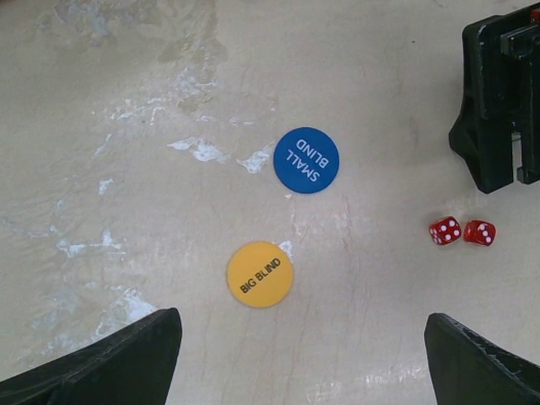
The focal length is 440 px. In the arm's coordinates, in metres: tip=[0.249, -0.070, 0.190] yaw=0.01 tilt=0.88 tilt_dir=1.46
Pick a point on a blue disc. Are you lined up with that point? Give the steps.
Blue disc: at (304, 154)
Spot straight below the gripper: (276, 288)
Offset right in the image ≈ 0.019 m
Offset up in the image ≈ 0.099 m
Image right, in the arm's axes = (cos(yaw), sin(yaw)) = (cos(0.01), sin(0.01)) = (1.000, 0.010)
Image up, in the arm's axes = (-sin(yaw), cos(yaw)) = (-0.010, 1.000)
Move = offset right × image right + offset up × image up = 0.019 × (1.000, 0.010) + 0.099 × (-0.010, 1.000) = (0.018, 0.099) m
New position = tip + move = (0.249, -0.070) + (0.018, 0.099) = (0.267, 0.029) m
Distance to move = √(0.018² + 0.099²) = 0.101 m
Lined up (within 0.02 m)? 0.101 ≥ 0.02, so no
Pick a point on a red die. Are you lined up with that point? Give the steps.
Red die: at (444, 228)
Spot straight below the gripper: (276, 288)
Offset right in the image ≈ 0.123 m
Offset up in the image ≈ 0.046 m
Image right, in the arm's axes = (cos(yaw), sin(yaw)) = (cos(0.01), sin(0.01)) = (1.000, 0.010)
Image up, in the arm's axes = (-sin(yaw), cos(yaw)) = (-0.010, 1.000)
Move = offset right × image right + offset up × image up = 0.123 × (1.000, 0.010) + 0.046 × (-0.010, 1.000) = (0.123, 0.047) m
New position = tip + move = (0.249, -0.070) + (0.123, 0.047) = (0.372, -0.023) m
Distance to move = √(0.123² + 0.047²) = 0.132 m
Lined up (within 0.02 m)? 0.132 ≥ 0.02, so no
